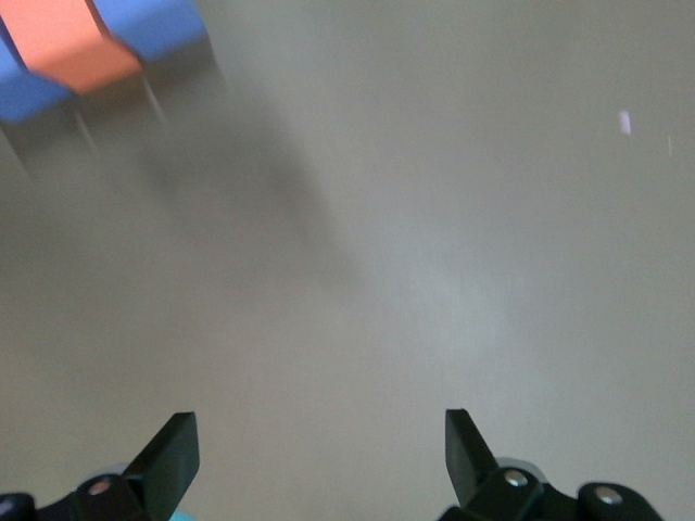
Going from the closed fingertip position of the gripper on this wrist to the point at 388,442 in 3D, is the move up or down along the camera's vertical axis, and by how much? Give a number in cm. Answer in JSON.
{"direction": "down", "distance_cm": 11.2}

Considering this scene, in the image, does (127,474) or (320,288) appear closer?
(127,474)

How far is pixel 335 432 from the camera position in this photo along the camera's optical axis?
397mm

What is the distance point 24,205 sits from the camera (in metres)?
0.369

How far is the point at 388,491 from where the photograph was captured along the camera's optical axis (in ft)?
1.328

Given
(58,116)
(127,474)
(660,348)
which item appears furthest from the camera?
(660,348)

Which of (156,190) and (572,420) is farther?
(572,420)

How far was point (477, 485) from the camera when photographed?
112 mm

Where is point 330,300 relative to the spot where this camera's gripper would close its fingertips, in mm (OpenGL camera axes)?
(-7, 25, -218)

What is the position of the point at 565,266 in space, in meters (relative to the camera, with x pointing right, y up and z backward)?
(0.195, -0.004, -0.380)

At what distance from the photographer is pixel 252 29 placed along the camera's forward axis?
1.158ft

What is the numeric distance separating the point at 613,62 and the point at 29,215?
0.527 meters

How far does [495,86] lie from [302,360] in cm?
29.7

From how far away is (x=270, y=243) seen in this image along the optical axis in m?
0.375

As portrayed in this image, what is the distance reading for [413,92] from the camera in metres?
0.360

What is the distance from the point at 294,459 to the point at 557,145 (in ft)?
1.233

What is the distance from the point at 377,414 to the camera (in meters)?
0.395

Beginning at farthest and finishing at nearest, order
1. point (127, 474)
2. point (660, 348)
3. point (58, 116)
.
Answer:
point (660, 348)
point (58, 116)
point (127, 474)

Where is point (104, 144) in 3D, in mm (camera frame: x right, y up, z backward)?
(-214, 103, -364)

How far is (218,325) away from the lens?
0.384 metres

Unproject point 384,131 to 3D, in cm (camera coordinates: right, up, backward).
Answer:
(3.0, 11.3, -36.4)

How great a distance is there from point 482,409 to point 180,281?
304 millimetres

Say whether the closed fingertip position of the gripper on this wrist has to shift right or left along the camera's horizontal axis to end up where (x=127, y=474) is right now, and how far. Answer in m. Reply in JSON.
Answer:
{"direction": "left", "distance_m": 0.050}

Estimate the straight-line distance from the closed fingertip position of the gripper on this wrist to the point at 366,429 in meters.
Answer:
0.254

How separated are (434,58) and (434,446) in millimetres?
353

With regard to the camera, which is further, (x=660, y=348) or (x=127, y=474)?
(x=660, y=348)

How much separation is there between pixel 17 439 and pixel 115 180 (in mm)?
264
